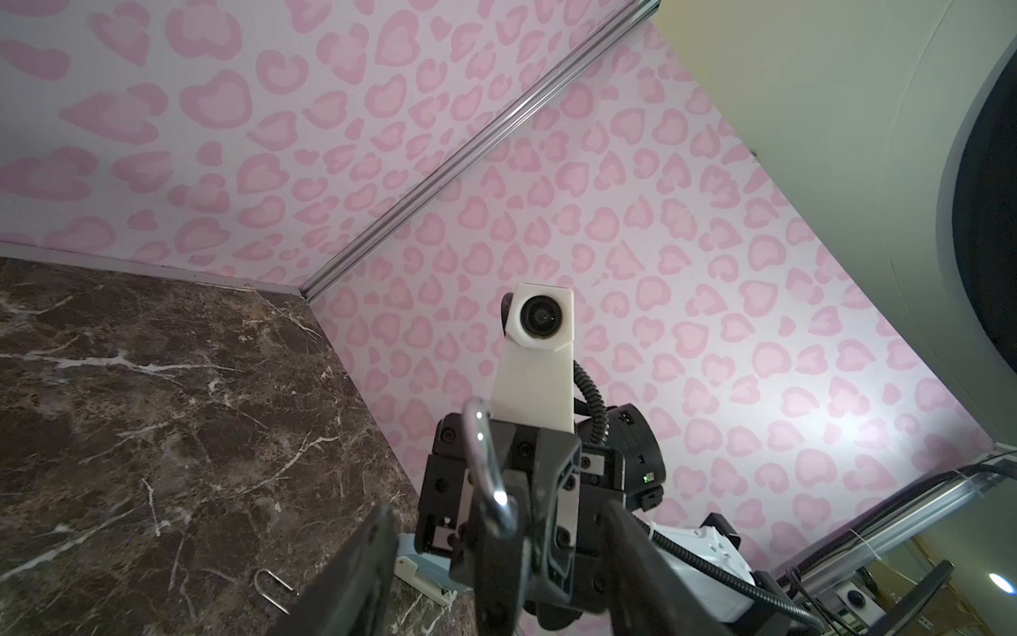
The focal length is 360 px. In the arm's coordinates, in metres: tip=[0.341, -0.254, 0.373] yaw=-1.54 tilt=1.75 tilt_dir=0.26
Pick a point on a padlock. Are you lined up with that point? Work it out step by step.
Padlock: at (504, 550)
Going straight down, the gripper lands at: (491, 523)
Offset right in the image ≈ 0.007 m
Offset up in the image ≈ -0.002 m
Image right, in the arm's axes = (cos(yaw), sin(yaw)) = (cos(-1.54), sin(-1.54)) = (0.031, -1.000)
Image up, in the arm's axes = (-sin(yaw), cos(yaw)) = (1.000, 0.031)
Move = offset right * image right + offset up * image up = 0.007 * (0.031, -1.000) + (-0.002) * (1.000, 0.031) = (-0.002, -0.007) m
New position = tip + move = (0.341, -0.254) + (-0.002, -0.007) = (0.339, -0.261) m
Distance to move = sqrt((-0.002)^2 + (-0.007)^2) = 0.007 m
Lined up (within 0.02 m)? 0.007 < 0.02, so yes
